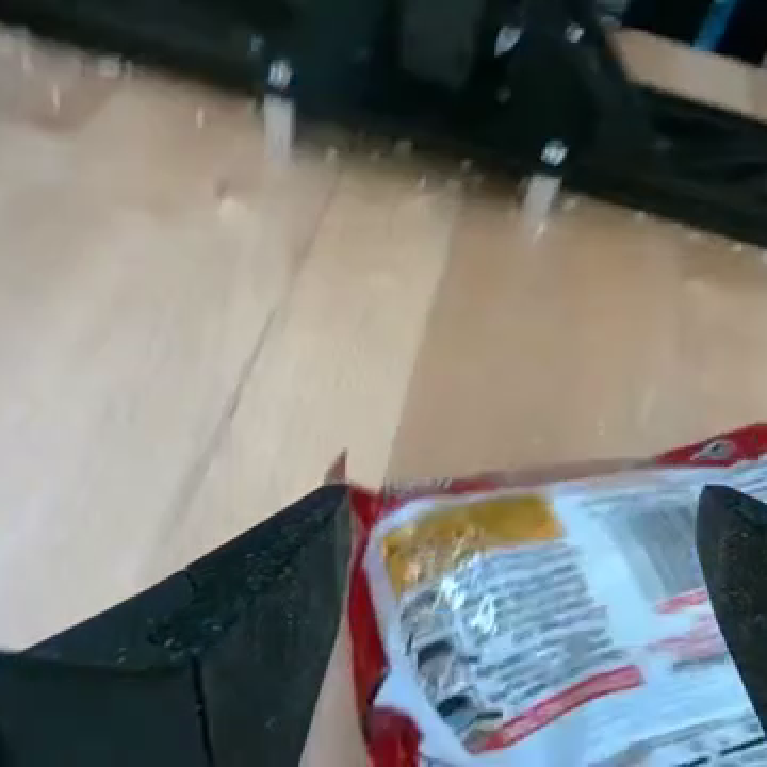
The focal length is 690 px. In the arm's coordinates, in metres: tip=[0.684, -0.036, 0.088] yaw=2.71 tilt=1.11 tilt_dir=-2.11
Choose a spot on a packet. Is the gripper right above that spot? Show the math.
Packet: pixel (625, 586)
Spot straight below the gripper: (470, 612)
Gap right in the image ~ 0.033 m
Gap up in the image ~ 0.007 m
Image right, in the arm's axes = (cos(yaw), sin(yaw)) = (cos(2.71), sin(2.71)) = (-0.908, 0.418)
Image up, in the arm's axes = (-sin(yaw), cos(yaw)) = (-0.418, -0.908)
Move = gap right * image right + gap up * image up = 0.033 * (-0.908, 0.418) + 0.007 * (-0.418, -0.908) = (-0.033, 0.007) m
Goal = tip + move = (0.684, -0.036) + (-0.033, 0.007) = (0.651, -0.029) m
Distance to move = sqrt((-0.033)**2 + 0.007**2) = 0.034 m
Lined up (within 0.02 m)? 0.034 >= 0.02, so no
